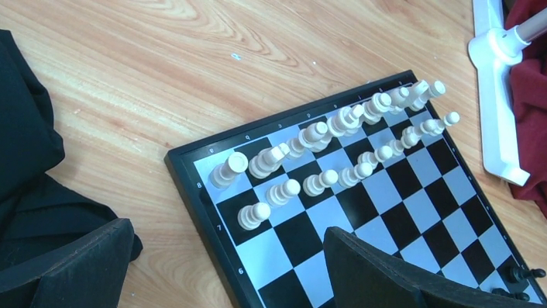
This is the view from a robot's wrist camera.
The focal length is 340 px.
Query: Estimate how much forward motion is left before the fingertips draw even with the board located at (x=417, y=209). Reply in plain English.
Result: Counting only the direction the gripper points, the board located at (x=417, y=209) is ahead of the jaw tips by 9.3 cm.
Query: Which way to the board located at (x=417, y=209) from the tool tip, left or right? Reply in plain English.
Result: Relative to my fingers, the board located at (x=417, y=209) is on my right.
